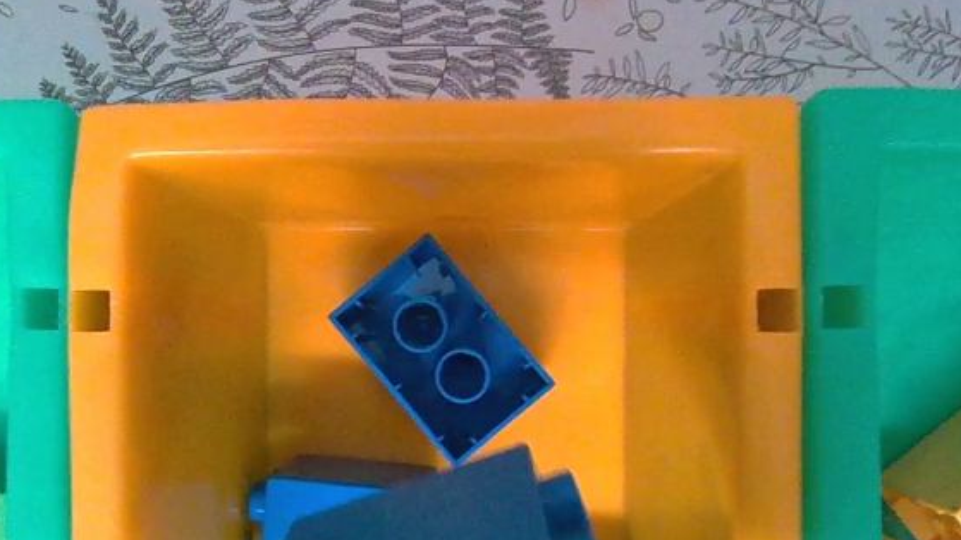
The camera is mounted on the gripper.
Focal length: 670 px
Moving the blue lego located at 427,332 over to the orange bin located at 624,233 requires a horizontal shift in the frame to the right.
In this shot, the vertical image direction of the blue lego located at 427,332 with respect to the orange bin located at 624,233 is down.
